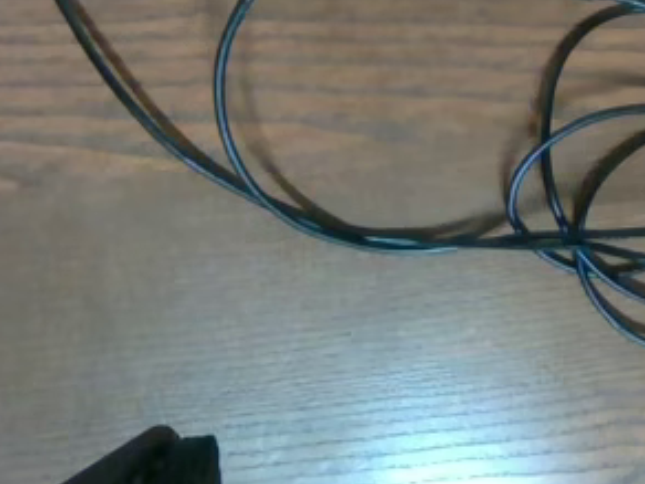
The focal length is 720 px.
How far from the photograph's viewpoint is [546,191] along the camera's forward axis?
1.120ft

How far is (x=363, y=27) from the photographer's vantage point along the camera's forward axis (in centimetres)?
34.4

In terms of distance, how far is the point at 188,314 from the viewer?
354 millimetres

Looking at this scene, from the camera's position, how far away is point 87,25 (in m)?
0.35

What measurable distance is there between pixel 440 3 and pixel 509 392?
7.67 inches

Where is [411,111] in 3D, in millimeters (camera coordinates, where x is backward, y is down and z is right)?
(-345, -63, 44)

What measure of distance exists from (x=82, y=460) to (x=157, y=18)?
0.21 m

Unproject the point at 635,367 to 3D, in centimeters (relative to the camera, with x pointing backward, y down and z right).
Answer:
(-34.7, 6.5, 15.9)

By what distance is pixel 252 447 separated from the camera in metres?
0.36

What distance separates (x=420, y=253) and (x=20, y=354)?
188 mm

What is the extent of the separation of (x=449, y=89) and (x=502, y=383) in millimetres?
148

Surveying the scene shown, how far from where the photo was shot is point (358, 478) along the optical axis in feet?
1.17

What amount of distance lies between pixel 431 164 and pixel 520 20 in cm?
8.4

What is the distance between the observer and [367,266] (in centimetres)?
34.9

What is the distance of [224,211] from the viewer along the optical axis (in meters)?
0.35

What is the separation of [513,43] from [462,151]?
0.06 m

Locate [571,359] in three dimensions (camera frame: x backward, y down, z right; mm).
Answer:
(-348, 59, 125)

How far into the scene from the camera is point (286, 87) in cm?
34.7
